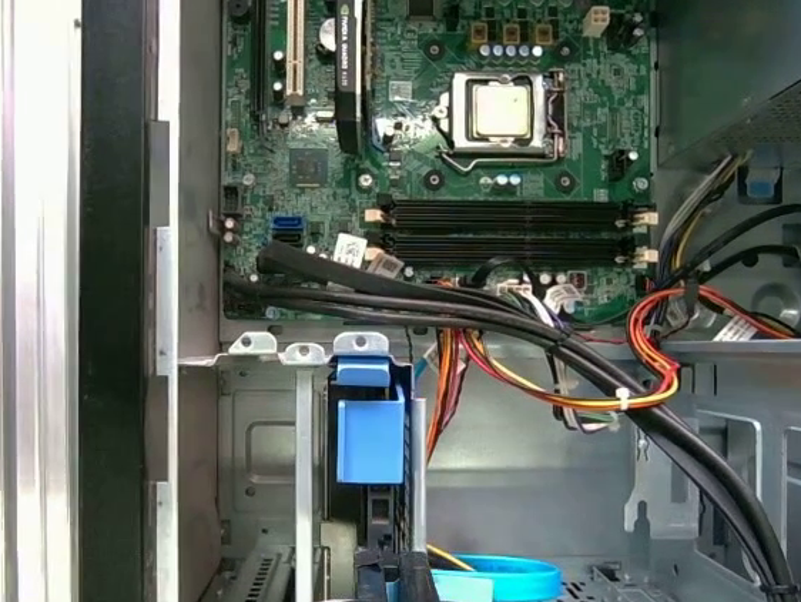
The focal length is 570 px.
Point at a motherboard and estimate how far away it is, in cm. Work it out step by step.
Pixel: (419, 141)
Endpoints: (223, 160), (650, 160)
Size in the image = 650 - 223 = 427 px
Real size ~ 24.5 cm
Depth = focal length * real size / size in the image = 570 * 24.5 / 427 = 32.7 cm
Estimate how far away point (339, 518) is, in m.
0.183
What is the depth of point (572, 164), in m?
0.320
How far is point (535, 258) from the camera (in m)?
0.314
